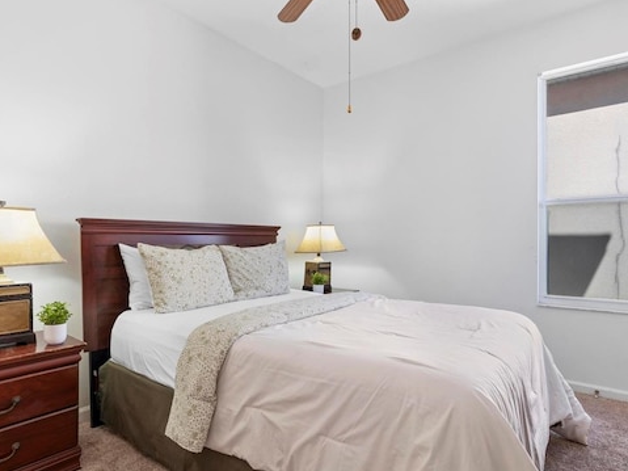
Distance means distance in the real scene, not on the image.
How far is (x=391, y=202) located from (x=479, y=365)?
9.26 ft

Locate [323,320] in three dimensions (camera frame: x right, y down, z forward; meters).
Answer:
(0.04, 0.44, 2.01)

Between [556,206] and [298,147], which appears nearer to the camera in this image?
[556,206]

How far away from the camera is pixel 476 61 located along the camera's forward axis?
3601 millimetres

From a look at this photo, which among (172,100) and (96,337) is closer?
(96,337)

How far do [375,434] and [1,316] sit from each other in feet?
5.77

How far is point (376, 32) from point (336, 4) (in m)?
0.55

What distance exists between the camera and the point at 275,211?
13.0ft

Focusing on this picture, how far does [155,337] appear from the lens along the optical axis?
1.96 meters

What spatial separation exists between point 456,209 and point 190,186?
7.74ft

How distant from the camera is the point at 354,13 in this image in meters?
3.11

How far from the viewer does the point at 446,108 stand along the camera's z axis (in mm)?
3751

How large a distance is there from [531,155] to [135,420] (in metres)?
3.42

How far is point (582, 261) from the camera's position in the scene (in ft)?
10.5

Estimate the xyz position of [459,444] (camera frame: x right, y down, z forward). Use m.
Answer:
(0.40, 0.57, 1.09)

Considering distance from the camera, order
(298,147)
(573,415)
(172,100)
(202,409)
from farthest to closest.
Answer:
(298,147) > (172,100) > (573,415) > (202,409)

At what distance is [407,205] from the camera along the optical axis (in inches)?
156

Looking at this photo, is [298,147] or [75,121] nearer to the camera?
[75,121]

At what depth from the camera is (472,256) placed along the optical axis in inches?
141

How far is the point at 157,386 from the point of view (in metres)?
1.90

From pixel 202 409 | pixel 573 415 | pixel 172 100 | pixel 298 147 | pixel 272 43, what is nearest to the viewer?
pixel 202 409

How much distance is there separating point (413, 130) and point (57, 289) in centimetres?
329

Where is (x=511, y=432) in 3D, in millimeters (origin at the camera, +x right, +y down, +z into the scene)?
(542, 543, 1103)
